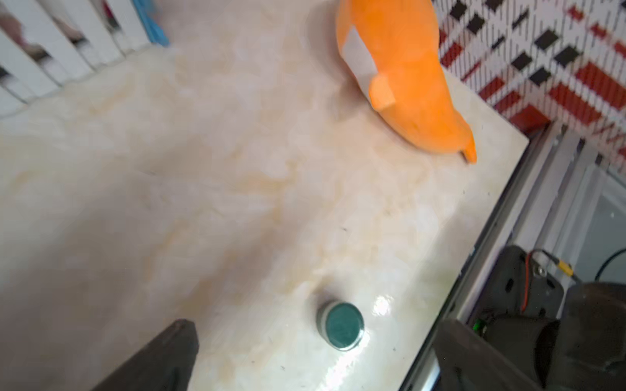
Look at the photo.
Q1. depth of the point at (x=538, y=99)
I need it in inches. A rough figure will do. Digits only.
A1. 14

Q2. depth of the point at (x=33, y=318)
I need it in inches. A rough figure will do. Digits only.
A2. 8

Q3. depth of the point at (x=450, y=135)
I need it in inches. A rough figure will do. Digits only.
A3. 11

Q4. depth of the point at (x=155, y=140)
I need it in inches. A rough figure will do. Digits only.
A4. 10

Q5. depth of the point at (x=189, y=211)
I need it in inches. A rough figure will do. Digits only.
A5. 9

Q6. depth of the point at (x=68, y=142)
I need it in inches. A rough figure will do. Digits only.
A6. 9

